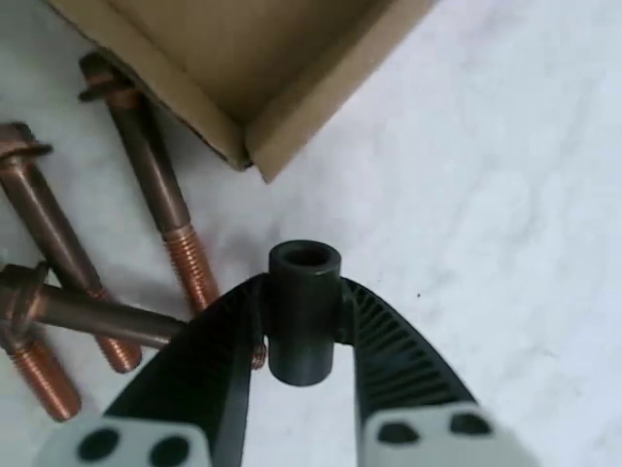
How far does the camera sit from pixel 245,228 in inches? Tell me briefly.
Answer:
5.0 in from the camera.
How far does the camera sit from pixel 475,334 in inches? Tell me briefly.
Answer:
5.6 in from the camera.
How far does the camera sit from pixel 446,391 in inches? Tell me briefly.
Answer:
3.4 in from the camera.
How far does the camera sit from pixel 502,51 in inches? Tell me briefly.
Answer:
4.6 in from the camera.
